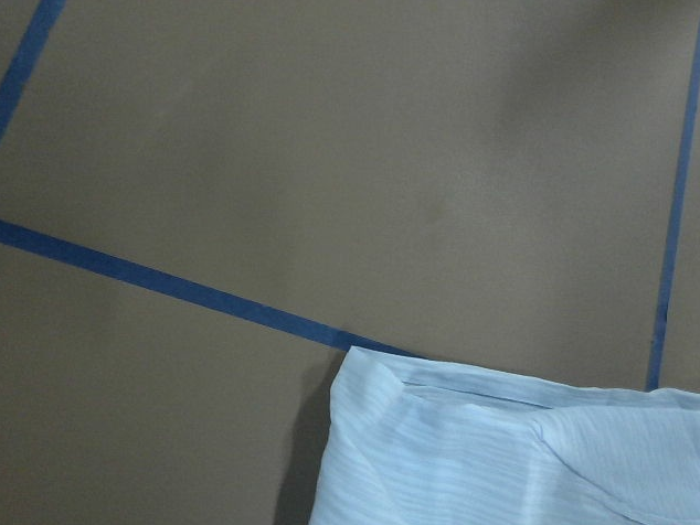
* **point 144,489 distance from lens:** 0.23m
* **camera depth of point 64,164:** 0.24m
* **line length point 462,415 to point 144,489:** 0.16m
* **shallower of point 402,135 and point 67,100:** point 67,100
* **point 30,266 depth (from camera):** 0.23m
